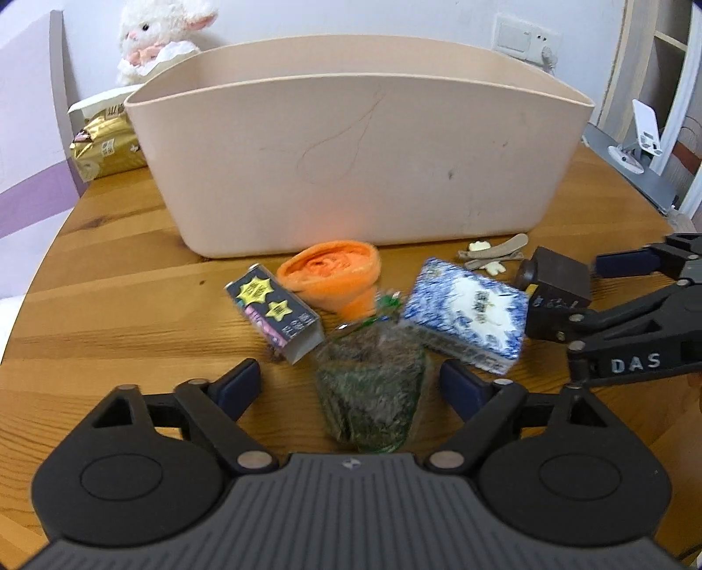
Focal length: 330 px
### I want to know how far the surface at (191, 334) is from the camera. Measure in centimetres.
17

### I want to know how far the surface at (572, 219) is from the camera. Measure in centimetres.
25

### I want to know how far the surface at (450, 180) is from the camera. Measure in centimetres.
17

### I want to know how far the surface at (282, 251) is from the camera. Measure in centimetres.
20

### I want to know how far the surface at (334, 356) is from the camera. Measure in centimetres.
14

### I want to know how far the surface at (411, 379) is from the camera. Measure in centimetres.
13

